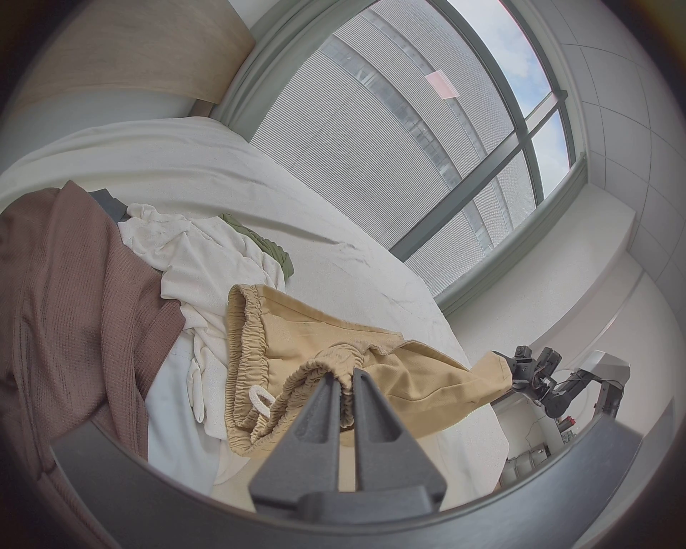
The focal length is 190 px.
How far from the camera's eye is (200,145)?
413mm

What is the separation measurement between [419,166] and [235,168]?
3.845 ft

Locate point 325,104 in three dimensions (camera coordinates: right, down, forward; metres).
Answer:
(-0.099, -0.974, 0.826)

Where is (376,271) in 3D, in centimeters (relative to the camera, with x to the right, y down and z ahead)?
(14.5, -1.5, 78.8)

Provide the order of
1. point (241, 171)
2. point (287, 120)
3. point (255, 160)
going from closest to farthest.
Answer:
point (241, 171) < point (255, 160) < point (287, 120)

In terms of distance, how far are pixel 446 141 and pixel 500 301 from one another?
5.310 ft

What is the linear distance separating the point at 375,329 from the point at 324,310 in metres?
0.152

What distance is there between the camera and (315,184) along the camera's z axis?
110.6 centimetres

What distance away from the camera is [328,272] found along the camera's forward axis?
481mm

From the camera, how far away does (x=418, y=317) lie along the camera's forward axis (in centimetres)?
77.3

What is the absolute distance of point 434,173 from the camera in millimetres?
1175

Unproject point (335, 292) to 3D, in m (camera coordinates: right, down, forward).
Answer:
(-0.018, 0.042, 0.439)

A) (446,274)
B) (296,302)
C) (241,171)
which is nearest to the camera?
(296,302)

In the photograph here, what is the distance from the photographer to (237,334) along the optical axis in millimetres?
158

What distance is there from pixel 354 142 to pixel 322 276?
39.03 inches

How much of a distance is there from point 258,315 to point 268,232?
278mm

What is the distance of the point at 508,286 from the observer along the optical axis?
154.0cm

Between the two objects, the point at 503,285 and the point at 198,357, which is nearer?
the point at 198,357

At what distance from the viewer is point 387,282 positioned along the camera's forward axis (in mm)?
781

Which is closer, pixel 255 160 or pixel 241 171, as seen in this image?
pixel 241 171

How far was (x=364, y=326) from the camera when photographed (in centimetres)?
41.2

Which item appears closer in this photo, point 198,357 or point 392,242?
point 198,357

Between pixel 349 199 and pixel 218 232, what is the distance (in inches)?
42.62
